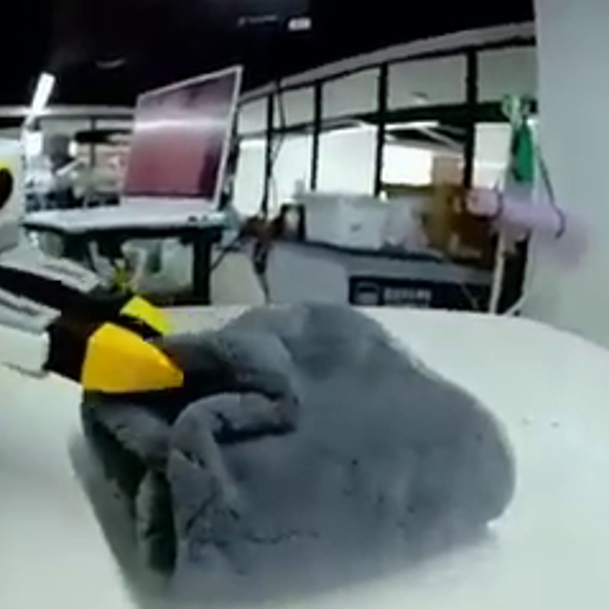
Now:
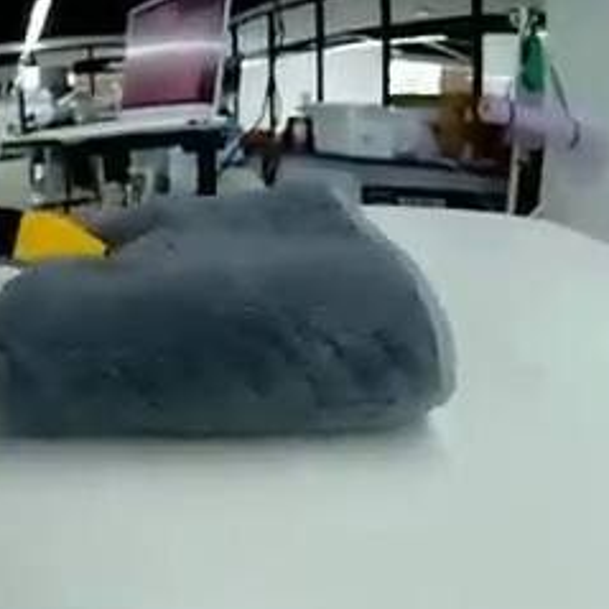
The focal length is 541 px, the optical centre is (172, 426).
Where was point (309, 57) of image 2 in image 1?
[305, 141]
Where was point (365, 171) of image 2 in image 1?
[354, 262]
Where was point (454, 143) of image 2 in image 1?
[441, 234]
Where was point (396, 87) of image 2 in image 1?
[388, 176]
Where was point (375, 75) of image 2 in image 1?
[368, 161]
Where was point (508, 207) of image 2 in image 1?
[492, 299]
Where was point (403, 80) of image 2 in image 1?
[396, 168]
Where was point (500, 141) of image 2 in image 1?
[486, 232]
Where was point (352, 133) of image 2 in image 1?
[343, 223]
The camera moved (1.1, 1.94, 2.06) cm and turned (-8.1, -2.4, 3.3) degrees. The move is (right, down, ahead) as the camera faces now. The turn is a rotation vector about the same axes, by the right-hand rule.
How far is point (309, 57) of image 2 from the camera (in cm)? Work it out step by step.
In image 1: (305, 141)
Lens distortion: too large to triangulate
Depth by eye ≈ 433.0 cm
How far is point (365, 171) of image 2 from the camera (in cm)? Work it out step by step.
In image 1: (354, 262)
Lens distortion: too large to triangulate
Depth by eye ≈ 194.8 cm
